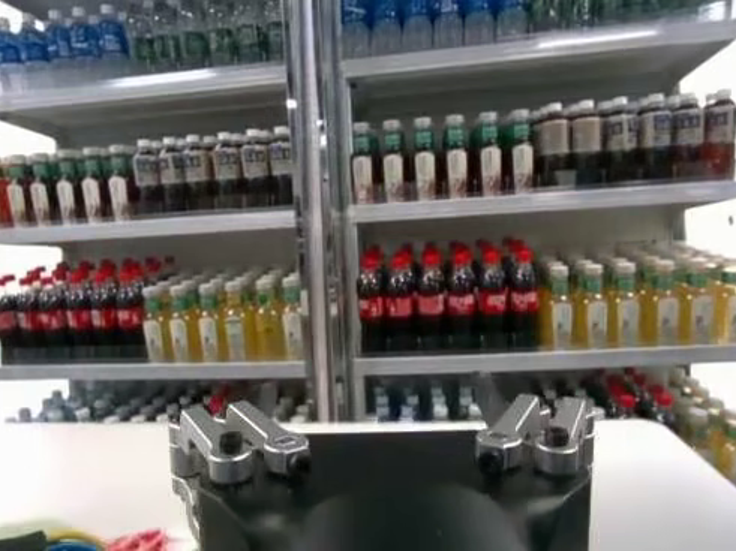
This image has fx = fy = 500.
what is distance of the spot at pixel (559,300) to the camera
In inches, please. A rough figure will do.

Approximately 44 in.

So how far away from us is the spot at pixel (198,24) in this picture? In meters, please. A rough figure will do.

Roughly 1.23 m.

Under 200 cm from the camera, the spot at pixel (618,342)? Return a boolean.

true

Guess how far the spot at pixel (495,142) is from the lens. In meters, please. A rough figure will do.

Around 1.16 m.

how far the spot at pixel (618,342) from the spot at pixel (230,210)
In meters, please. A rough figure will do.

About 0.97 m.

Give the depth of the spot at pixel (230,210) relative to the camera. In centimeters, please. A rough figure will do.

Roughly 123 cm.

